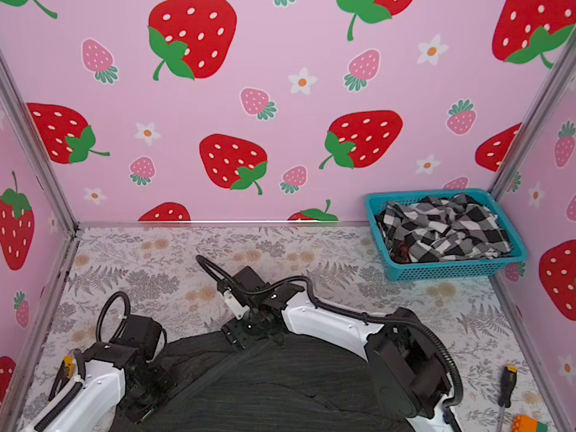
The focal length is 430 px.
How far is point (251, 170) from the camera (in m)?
1.136
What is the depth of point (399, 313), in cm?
60.4
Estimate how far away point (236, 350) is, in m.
0.910
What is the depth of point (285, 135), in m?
1.059
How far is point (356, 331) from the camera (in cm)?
60.4
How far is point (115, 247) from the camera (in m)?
1.188
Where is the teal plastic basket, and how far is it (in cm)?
(374, 202), 115.8 cm
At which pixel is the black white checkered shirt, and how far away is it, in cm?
(417, 231), 107.9 cm
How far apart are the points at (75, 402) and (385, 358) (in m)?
0.392
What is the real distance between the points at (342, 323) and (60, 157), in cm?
85.5
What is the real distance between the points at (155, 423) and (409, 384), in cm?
52.4
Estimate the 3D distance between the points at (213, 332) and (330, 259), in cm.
37.8
